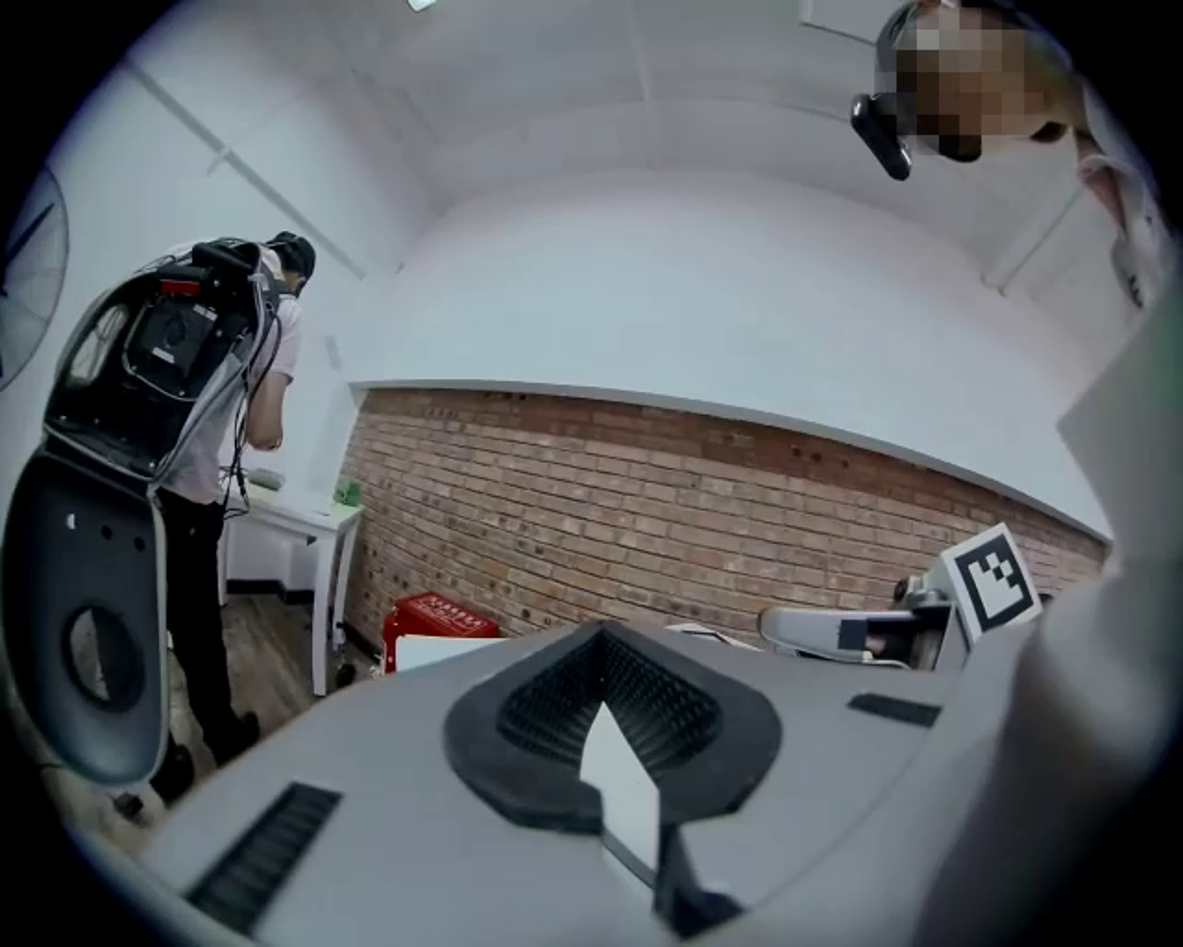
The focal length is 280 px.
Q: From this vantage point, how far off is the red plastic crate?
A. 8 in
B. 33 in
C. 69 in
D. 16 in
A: B
